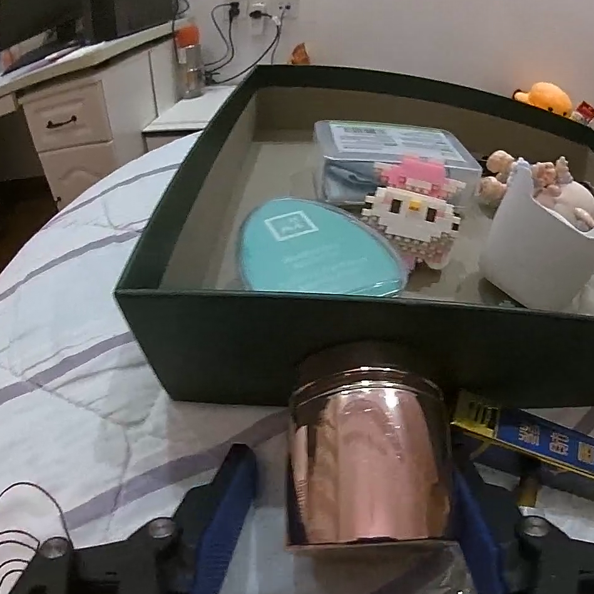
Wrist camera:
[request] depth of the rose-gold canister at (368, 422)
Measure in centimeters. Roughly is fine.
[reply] about 9 centimeters
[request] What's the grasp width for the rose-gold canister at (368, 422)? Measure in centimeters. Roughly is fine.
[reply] about 4 centimeters
